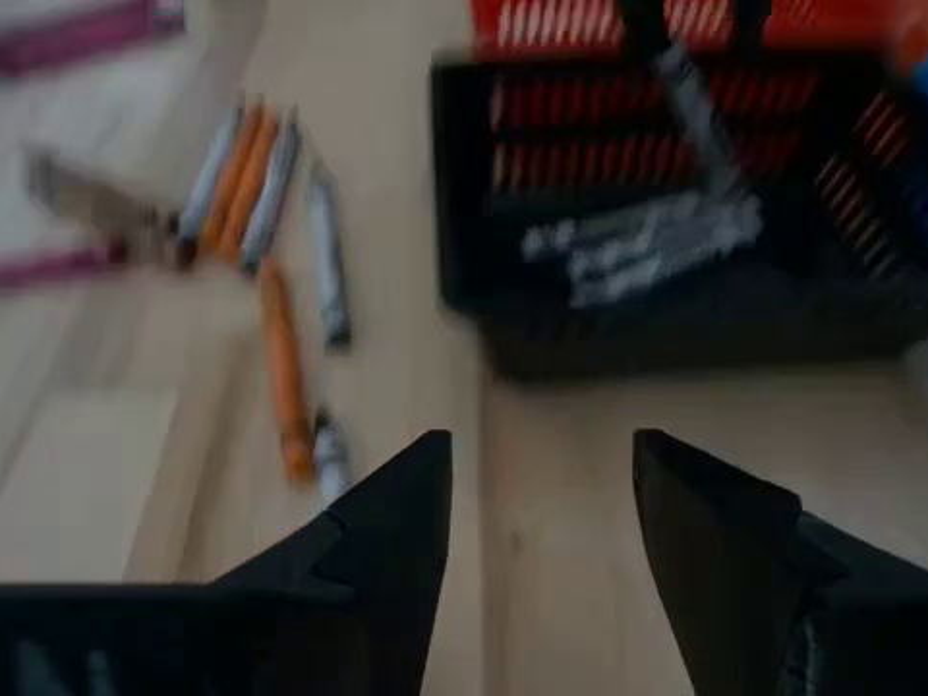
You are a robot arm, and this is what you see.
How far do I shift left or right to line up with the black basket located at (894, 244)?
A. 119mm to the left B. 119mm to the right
B.
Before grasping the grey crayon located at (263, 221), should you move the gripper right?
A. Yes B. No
B.
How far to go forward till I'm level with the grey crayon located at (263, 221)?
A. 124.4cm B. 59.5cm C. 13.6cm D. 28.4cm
C.
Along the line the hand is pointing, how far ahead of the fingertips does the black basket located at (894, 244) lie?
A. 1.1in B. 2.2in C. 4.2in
C.
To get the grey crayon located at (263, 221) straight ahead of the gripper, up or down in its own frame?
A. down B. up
B.
